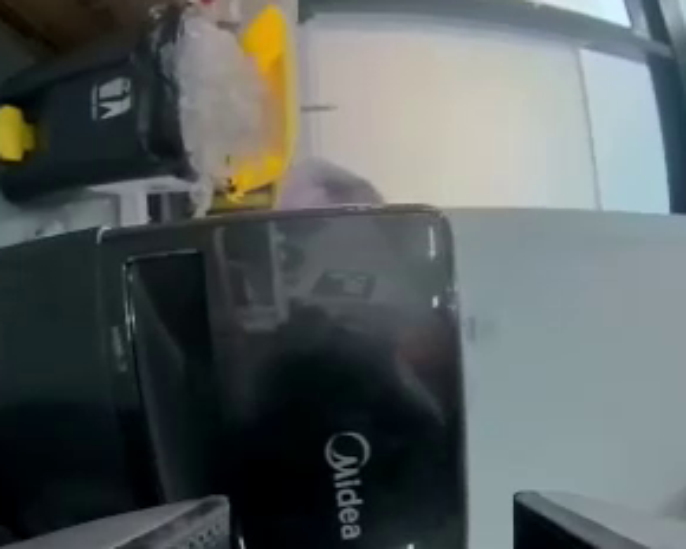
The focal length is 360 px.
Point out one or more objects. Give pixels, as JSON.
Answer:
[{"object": "Midea logo", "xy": [341, 443]}]

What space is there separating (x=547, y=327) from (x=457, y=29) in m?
1.289

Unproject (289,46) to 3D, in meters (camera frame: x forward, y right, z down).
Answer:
(0.692, -0.114, -0.476)

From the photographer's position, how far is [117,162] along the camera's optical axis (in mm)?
645

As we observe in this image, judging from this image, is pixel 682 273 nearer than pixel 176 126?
No

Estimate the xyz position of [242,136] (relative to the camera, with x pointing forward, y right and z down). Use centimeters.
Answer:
(68.9, -19.9, -27.6)

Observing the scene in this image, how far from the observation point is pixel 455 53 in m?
1.365

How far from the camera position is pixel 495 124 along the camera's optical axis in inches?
53.68

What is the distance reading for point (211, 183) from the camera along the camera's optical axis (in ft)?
2.386

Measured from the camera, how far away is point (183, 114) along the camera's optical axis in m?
0.619

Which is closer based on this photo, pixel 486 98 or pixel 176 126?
pixel 176 126

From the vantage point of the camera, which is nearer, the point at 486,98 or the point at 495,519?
the point at 495,519

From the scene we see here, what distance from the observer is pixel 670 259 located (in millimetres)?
1036

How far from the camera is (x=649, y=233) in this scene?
1032mm

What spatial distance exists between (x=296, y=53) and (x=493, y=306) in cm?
121.1

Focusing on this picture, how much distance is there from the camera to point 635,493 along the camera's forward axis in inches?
41.07

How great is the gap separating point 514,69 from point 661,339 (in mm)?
1260

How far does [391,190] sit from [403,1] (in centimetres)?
83.4
